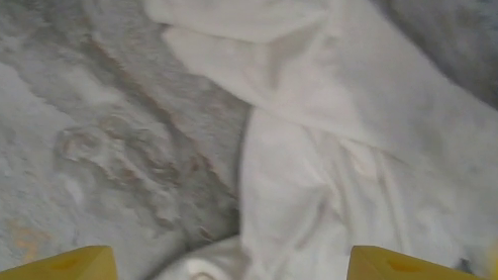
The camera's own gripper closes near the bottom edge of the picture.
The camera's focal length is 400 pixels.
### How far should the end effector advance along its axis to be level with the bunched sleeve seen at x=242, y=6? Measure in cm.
21.9

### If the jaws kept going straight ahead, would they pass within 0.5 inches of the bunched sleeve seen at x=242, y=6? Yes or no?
No.

